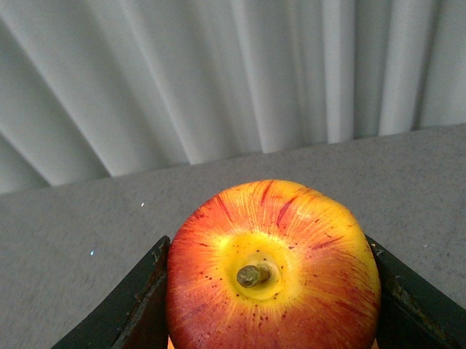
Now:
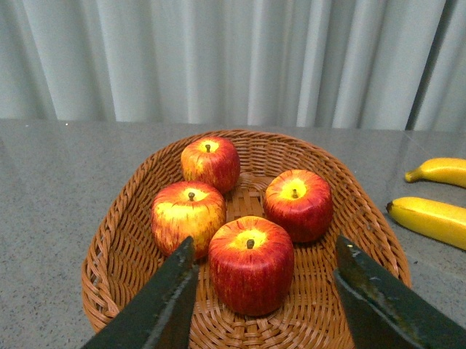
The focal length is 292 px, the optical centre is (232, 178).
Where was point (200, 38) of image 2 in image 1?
[173, 67]
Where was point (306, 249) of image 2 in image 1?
out of view
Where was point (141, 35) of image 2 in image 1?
[102, 79]
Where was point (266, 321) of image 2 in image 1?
out of view
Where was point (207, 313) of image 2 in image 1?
out of view
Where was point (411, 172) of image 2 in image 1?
out of view
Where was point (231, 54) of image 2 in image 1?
[220, 71]
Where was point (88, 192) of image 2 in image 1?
hidden
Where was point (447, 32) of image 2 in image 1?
out of view
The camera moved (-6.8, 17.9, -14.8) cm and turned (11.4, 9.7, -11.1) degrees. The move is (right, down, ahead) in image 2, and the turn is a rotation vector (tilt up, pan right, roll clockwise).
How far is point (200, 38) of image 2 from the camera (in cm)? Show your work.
Same point in image 1: (173, 67)
Lens distortion: small
With the camera's turn undone = (173, 67) rotated by (-11.4, -9.7, 11.1) degrees = (142, 112)
Shift in y = 112 − 38 = 74 px
Pixels from centre = 112 − 178 = -66 px
Depth = (focal length × move down − pixels from centre × move ahead) / shift = (292 × 17.9 − (-66) × (-14.8)) / 74 = (5226.8 − 976.8) / 74 = 4250 / 74 = 57.4 cm
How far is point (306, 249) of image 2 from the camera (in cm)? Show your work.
Same point in image 1: out of view, so can't triangulate
Depth ≈ 29.5 cm
